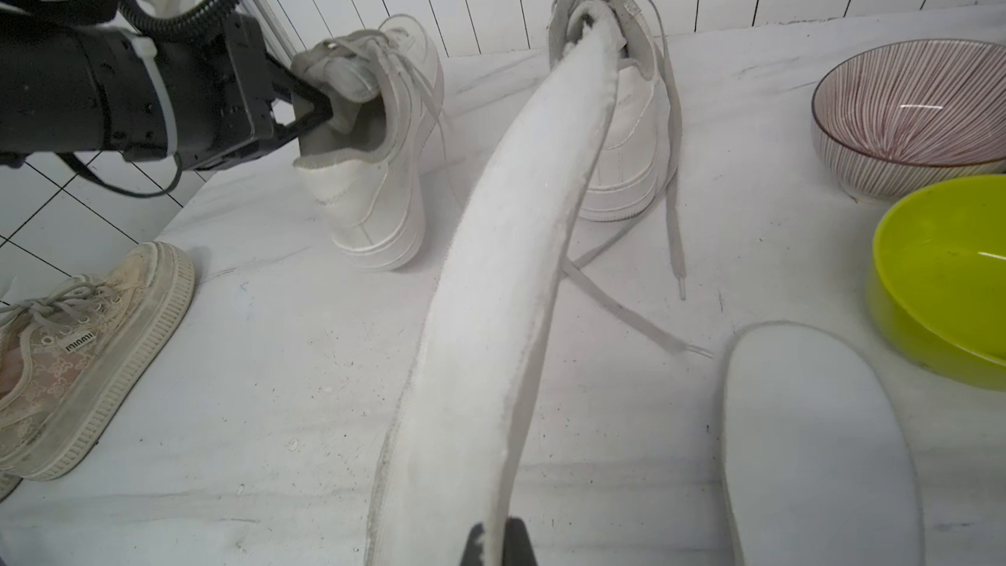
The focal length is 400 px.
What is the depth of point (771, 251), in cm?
29.3
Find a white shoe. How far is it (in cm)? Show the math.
Position in the image: (374, 163)
Endpoints: (299, 142), (423, 142)
Apparent span = 423 - 299 = 124 px
True span: about 9.5 cm
Distance = focal length * true span / apparent span = 400 * 9.5 / 124 = 30.6 cm
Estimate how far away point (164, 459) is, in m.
0.358
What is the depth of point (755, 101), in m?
0.379
